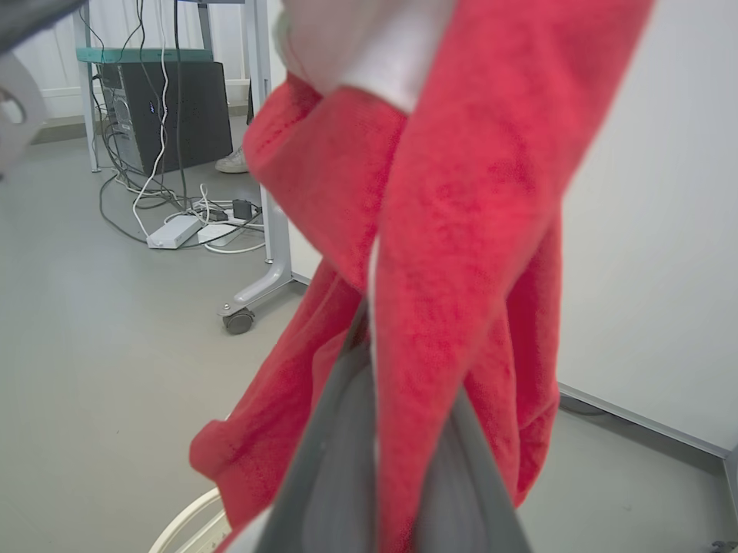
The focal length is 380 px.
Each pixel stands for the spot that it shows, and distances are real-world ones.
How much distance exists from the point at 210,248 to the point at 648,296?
1.15m

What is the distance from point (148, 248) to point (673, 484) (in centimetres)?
141.3

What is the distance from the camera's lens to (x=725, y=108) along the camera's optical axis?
15.36 inches

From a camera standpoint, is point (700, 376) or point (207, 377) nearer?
point (700, 376)

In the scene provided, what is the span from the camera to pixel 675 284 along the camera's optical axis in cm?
49.3

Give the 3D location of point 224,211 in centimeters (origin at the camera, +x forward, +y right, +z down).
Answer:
(138.9, -51.9, -23.4)

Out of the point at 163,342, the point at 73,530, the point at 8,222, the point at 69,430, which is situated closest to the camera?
the point at 73,530

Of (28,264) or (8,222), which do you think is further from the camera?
(8,222)

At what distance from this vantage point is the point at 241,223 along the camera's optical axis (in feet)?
4.35

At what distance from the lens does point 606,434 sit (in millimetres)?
659

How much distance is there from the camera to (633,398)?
1.948 feet

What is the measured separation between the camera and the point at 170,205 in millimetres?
1489

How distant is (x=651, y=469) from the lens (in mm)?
599

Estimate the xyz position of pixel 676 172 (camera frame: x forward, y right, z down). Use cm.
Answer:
(44.2, 39.1, -13.3)

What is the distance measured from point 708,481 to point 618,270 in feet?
1.37

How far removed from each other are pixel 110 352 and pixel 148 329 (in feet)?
0.29

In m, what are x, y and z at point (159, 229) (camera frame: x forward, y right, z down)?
(1.271, -0.686, -0.155)

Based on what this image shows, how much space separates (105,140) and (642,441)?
2274mm

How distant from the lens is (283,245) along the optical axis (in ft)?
3.01

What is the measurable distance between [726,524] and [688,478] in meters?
0.08

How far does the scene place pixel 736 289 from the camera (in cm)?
45.3

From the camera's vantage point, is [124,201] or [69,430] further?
[124,201]

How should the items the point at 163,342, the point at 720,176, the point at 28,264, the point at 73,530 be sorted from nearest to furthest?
the point at 720,176 → the point at 73,530 → the point at 163,342 → the point at 28,264
